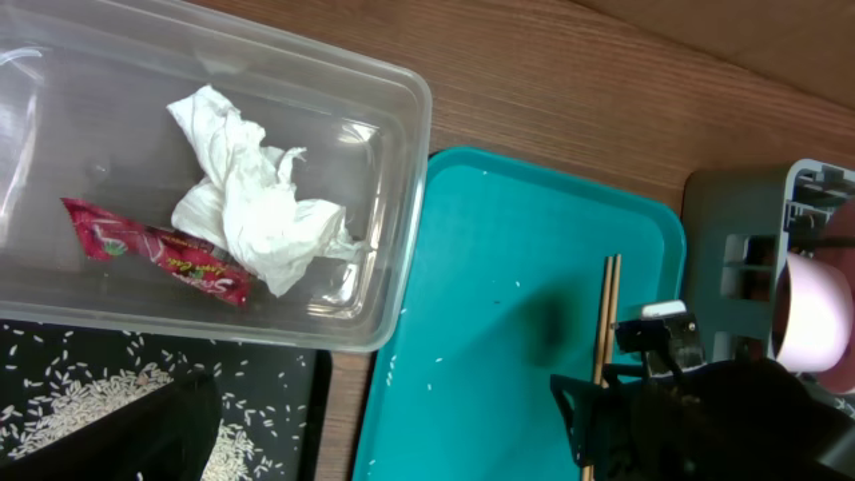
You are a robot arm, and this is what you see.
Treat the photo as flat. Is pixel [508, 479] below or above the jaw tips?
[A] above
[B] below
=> B
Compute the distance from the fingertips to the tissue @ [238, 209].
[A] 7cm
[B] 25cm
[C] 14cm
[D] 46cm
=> B
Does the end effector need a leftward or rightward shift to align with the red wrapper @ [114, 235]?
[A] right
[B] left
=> B
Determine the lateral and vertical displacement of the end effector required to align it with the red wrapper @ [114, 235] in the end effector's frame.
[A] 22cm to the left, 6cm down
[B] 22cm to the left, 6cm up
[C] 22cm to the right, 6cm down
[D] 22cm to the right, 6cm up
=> A
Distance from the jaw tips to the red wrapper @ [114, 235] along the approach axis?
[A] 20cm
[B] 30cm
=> A
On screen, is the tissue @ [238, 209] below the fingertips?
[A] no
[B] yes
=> A
